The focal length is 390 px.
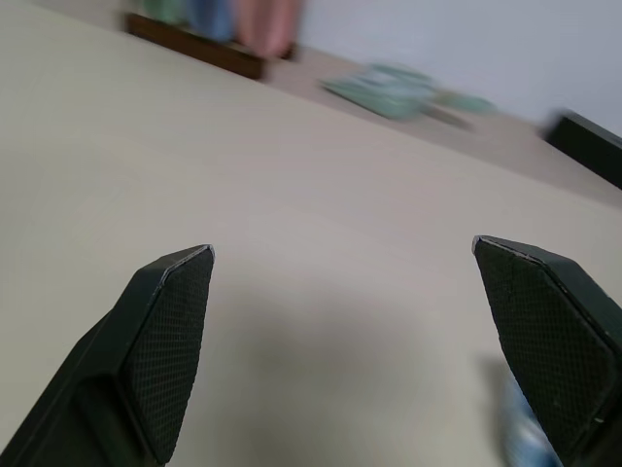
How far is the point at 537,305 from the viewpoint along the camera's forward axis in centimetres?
7.4

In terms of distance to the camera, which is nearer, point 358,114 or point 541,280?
point 541,280

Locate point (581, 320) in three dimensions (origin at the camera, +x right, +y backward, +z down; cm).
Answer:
(4.6, -6.3, 1.5)

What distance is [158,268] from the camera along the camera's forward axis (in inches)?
3.03

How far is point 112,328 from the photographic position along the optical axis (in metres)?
0.06

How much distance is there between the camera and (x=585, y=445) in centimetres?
6.4

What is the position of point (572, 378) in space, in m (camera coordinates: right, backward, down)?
(0.046, -0.065, 0.025)

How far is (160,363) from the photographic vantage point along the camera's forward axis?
69 millimetres

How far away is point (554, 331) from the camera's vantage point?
0.07m

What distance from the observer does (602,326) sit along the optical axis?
0.06m

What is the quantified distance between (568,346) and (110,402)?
0.251ft

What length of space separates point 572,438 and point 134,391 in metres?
0.07

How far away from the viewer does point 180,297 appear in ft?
0.26

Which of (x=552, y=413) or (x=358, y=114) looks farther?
(x=358, y=114)

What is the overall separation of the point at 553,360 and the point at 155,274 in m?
0.08

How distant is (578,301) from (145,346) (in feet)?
0.24

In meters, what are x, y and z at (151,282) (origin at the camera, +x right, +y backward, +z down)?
(-0.029, -0.072, 0.009)

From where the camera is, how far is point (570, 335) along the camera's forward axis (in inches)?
2.58

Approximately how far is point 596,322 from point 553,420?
23mm
